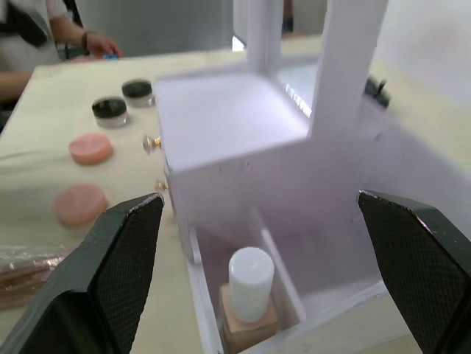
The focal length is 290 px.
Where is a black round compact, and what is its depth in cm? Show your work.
Pixel: (110, 110)
Opposite edges: (95, 116), (126, 109)
Span in pixels = √((126 − 95)² + (116 − 109)²) = 32 px
Real span ≈ 4.9 cm
Distance = focal length × real span ÷ span in pixels = 290 × 4.9 ÷ 32 = 44.4 cm
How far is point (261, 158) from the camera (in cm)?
21.2
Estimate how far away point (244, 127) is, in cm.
24.2
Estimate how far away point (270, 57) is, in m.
0.32
